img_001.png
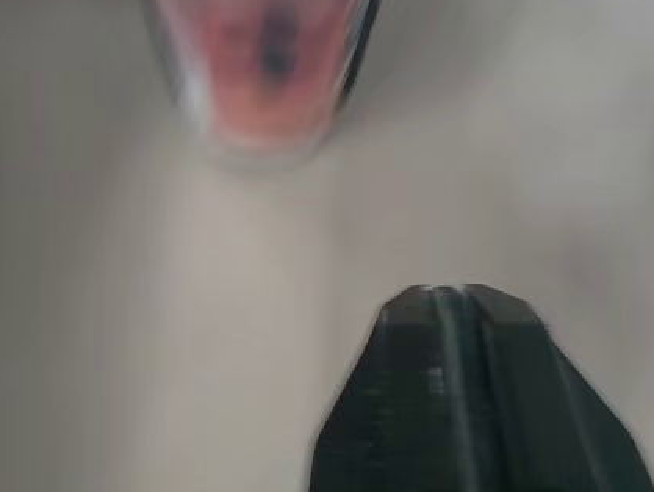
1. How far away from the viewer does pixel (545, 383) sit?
0.064 m.
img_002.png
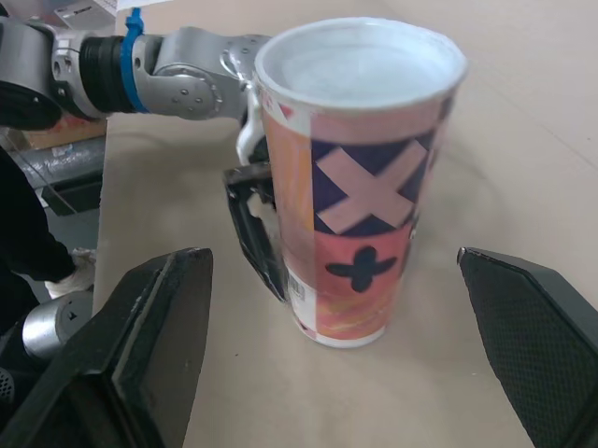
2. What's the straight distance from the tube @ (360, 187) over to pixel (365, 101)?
0.027 m.
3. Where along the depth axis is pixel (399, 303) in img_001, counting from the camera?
0.078 m.
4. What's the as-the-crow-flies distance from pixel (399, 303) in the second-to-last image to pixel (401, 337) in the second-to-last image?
0.008 m.
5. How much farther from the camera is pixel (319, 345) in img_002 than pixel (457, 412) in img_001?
0.135 m.
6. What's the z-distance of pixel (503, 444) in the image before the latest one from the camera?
0.059 m.
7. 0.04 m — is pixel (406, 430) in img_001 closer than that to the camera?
No.
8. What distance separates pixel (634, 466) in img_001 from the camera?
0.059 m.
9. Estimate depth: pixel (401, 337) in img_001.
0.070 m.
